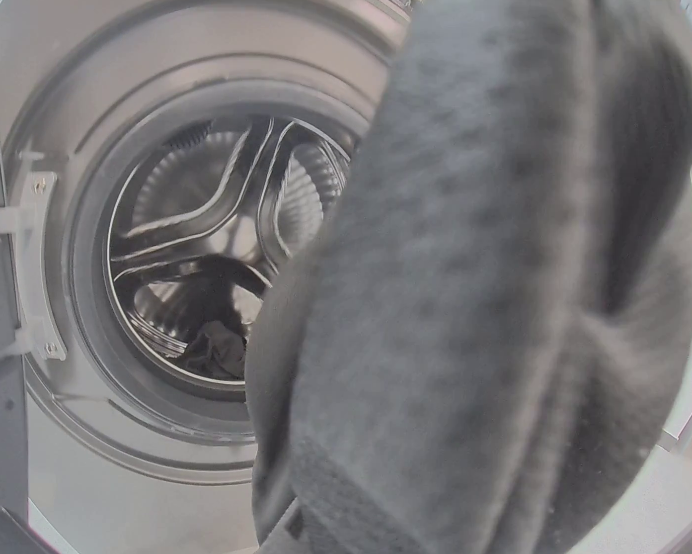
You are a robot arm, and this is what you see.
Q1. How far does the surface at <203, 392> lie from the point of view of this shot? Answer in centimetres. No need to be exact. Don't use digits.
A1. twenty-five centimetres

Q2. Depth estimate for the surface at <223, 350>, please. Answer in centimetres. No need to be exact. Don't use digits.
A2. thirty-two centimetres

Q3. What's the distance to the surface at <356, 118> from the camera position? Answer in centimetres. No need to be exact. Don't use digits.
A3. nineteen centimetres

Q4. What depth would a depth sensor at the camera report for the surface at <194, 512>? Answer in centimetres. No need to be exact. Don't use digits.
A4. twenty-one centimetres

